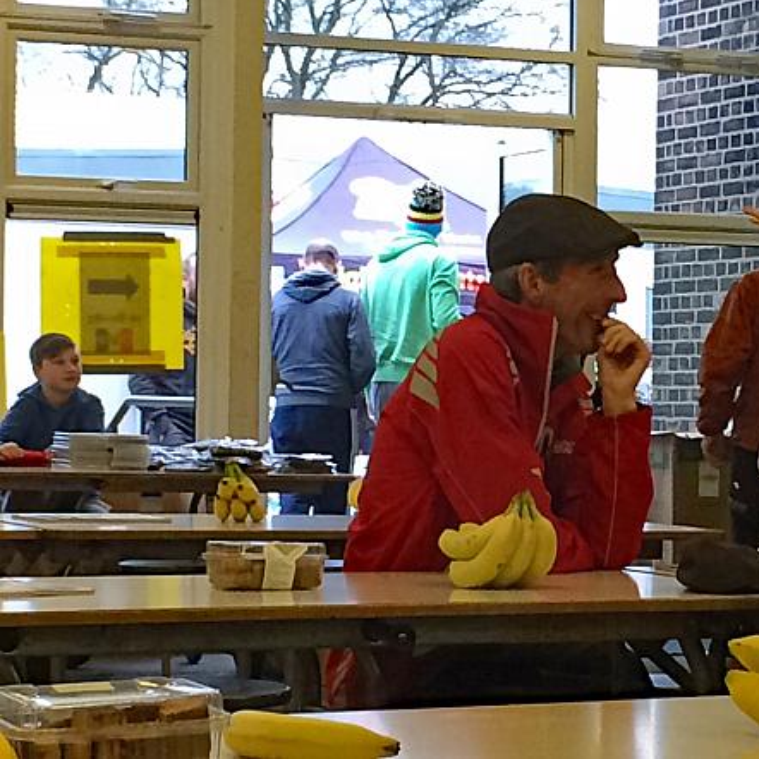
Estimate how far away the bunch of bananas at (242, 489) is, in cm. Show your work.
Opposite edges: (235, 462), (235, 523)
True size: about 17.2 cm
Apparent size = 523 - 462 = 61 px
Focal length: about 2070 px
Depth = focal length * true size / apparent size = 2070 * 17.2 / 61 = 583.7 cm
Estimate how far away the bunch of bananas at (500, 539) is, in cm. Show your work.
Opposite edges: (447, 576), (553, 525)
True size: about 20.5 cm
Apparent size = sqrt((553 - 447)^2 + (576 - 525)^2) = 118 px
Depth = focal length * true size / apparent size = 2070 * 20.5 / 118 = 359.6 cm
